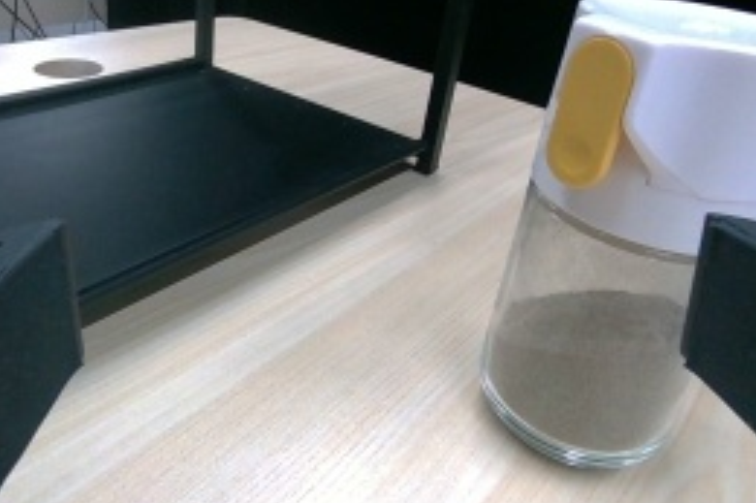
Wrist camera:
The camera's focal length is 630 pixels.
Operator: Camera stays still; the yellow button moves. Right or left to be horizontally centred?
Robot: Left.
Operator: I'm curious, is the yellow button wider than 2.4cm?
Robot: No.
Operator: how far and which way, in camera directions (left/right, up/down, forward/back), is the white cap near (699, 85) from the yellow button near (597, 79)?
Robot: Right: 1.5cm, down: 0.2cm, back: 0.6cm.
Operator: The white cap near (699, 85) needs to end up where the brown powder near (588, 373) is; how far left/right, up/down and forward/back should it go by the camera's axes?
Robot: Left: 0.3cm, down: 6.0cm, forward: 3.8cm.
